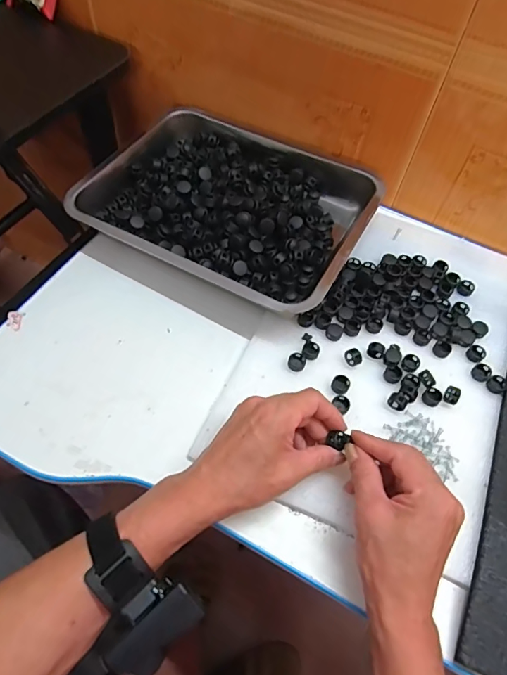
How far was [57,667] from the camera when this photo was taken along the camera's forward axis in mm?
293

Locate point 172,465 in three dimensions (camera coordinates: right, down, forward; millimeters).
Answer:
(-72, 114, 404)

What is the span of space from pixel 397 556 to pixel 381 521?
0.95 inches

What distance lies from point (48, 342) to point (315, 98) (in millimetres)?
410

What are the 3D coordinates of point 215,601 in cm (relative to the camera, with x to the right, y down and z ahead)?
(-7.4, 52.0, 89.2)

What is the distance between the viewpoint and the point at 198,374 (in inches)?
17.81

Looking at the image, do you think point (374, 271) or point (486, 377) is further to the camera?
point (374, 271)

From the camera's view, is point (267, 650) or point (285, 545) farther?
point (267, 650)

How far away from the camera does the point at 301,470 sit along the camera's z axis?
365 millimetres

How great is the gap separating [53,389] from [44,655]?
227 millimetres

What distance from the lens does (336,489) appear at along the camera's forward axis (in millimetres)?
388

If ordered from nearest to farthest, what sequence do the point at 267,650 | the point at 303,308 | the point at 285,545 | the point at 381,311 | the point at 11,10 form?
1. the point at 285,545
2. the point at 303,308
3. the point at 381,311
4. the point at 11,10
5. the point at 267,650

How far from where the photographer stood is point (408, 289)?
50.1 centimetres

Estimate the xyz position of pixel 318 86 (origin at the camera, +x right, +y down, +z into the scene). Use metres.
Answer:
(0.075, -0.290, 0.524)

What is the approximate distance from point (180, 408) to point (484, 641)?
30.3 cm

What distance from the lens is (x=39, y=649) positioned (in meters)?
0.28

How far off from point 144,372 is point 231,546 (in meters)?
0.64

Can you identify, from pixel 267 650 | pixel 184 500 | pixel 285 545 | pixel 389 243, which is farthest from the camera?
pixel 267 650

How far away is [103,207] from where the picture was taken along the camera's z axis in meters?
0.54

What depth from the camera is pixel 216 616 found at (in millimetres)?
877

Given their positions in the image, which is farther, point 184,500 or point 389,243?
point 389,243

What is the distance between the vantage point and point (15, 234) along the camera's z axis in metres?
1.31

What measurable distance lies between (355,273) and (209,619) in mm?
747
